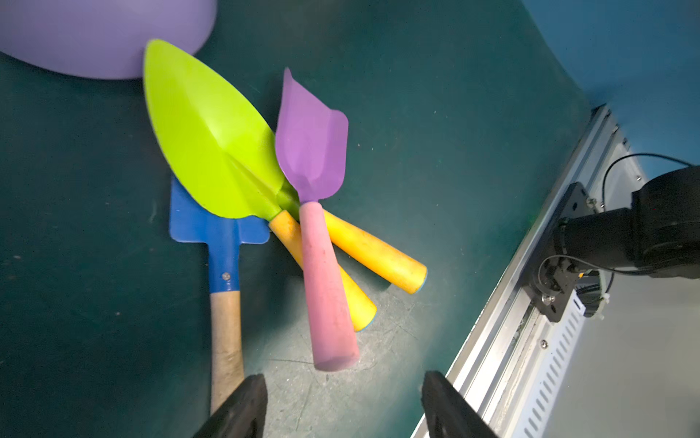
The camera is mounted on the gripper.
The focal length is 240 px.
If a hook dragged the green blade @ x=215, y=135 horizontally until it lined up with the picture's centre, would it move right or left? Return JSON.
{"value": "right"}
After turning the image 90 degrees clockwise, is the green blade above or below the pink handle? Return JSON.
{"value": "above"}
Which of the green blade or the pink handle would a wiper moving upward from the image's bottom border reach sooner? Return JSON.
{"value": "the pink handle"}
